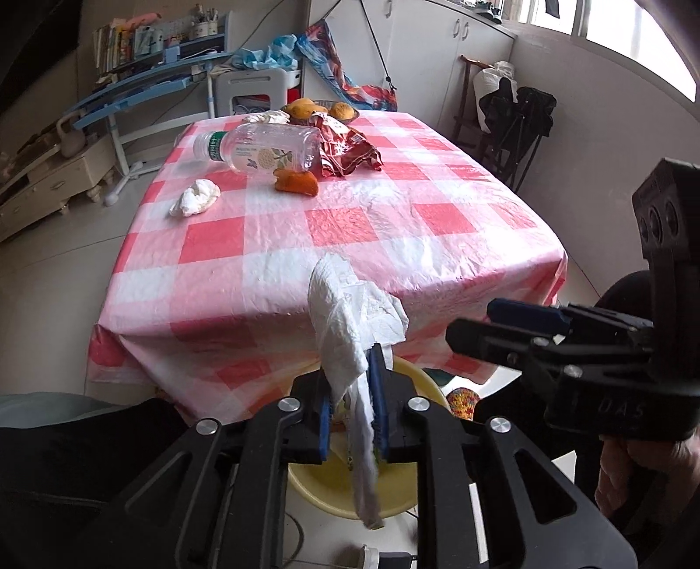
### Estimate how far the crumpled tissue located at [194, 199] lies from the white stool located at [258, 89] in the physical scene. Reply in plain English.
A straight line from the white stool located at [258, 89] to the crumpled tissue located at [194, 199] would be 1.060 m long.

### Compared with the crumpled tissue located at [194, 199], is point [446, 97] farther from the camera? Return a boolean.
True

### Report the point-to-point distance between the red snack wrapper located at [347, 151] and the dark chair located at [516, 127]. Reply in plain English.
As the crow flies, the red snack wrapper located at [347, 151] to the dark chair located at [516, 127] is 1.040 m.

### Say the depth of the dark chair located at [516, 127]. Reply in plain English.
The dark chair located at [516, 127] has a depth from the camera of 0.851 m.

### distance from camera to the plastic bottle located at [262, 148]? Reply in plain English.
The photo places the plastic bottle located at [262, 148] at a depth of 0.243 m.

